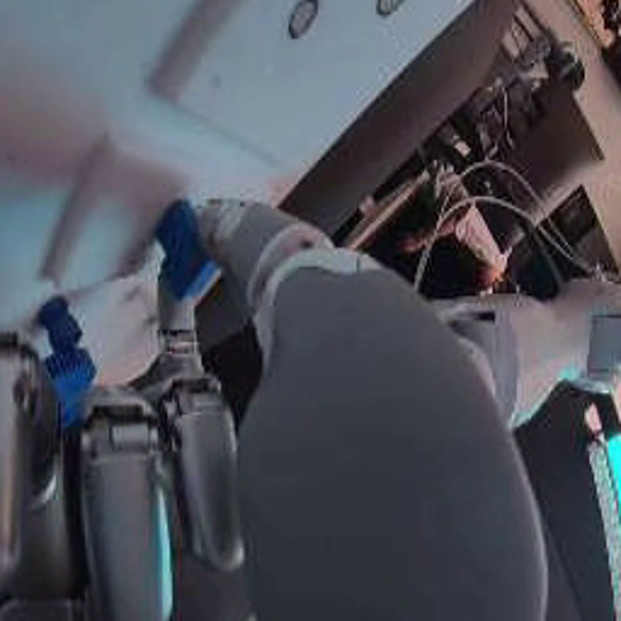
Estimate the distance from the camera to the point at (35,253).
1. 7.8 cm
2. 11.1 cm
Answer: 1
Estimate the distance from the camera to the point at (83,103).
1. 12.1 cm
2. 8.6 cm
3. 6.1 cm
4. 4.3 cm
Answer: 3
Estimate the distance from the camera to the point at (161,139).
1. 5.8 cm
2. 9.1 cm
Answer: 2
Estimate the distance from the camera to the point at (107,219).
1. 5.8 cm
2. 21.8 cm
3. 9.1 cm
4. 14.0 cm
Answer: 3
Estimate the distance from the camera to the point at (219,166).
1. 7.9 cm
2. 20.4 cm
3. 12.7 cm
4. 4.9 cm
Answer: 3
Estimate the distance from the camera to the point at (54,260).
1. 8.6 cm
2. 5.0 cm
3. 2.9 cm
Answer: 1
